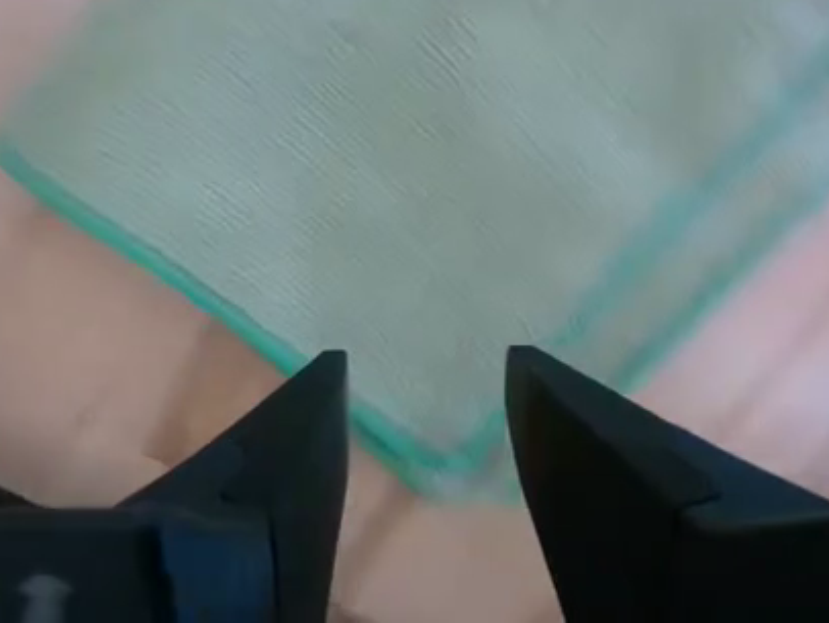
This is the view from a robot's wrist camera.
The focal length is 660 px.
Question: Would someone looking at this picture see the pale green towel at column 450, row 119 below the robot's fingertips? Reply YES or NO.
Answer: NO.

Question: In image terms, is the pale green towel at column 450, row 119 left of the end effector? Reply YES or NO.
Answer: NO

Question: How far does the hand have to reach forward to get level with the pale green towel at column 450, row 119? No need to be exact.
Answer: 9 cm more.

